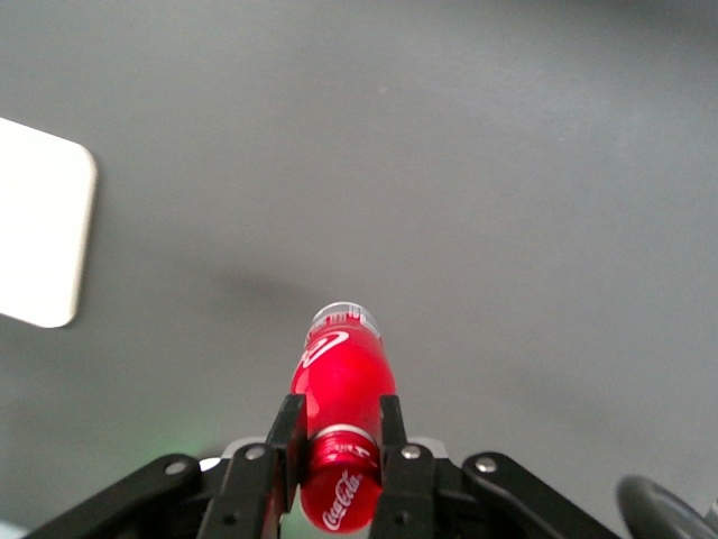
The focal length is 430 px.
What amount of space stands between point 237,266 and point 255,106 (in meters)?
0.193

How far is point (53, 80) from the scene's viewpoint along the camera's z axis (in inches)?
19.95

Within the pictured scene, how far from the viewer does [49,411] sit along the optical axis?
2.050 feet

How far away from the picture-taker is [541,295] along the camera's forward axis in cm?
51.6

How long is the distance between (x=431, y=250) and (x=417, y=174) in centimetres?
9.0

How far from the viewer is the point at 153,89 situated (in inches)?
19.61

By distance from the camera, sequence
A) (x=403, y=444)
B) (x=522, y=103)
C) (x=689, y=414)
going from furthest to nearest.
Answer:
(x=689, y=414), (x=522, y=103), (x=403, y=444)

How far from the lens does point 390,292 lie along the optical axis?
529mm

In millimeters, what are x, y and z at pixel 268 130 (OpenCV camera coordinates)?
(-110, -161, 497)

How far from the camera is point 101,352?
1.942 feet

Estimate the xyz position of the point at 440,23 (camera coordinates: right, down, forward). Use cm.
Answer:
(8.1, -26.3, 45.7)

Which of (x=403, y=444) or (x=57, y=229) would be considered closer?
(x=403, y=444)

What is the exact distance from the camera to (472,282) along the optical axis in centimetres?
51.8

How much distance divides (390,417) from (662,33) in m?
0.526

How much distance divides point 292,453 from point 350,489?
2.3cm

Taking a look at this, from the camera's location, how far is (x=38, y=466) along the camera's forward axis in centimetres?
65.2

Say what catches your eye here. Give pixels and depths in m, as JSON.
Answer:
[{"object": "bottle", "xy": [342, 376], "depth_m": 0.177}]

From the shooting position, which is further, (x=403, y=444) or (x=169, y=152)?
(x=169, y=152)
